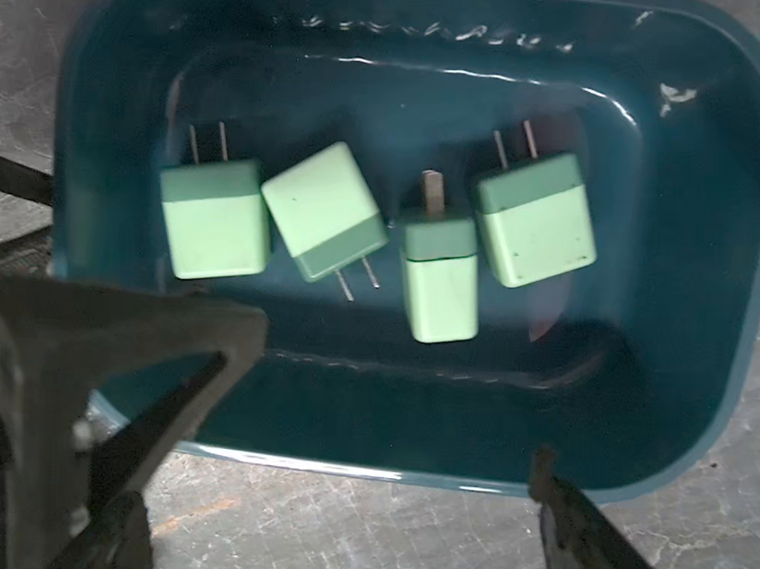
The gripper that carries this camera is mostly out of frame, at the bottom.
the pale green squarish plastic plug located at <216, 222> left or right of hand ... left
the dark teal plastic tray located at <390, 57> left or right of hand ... right
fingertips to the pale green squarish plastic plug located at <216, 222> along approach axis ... 12 cm
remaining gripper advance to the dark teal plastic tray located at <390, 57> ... 17 cm
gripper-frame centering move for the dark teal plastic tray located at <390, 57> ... right by 2 cm; up by 6 cm
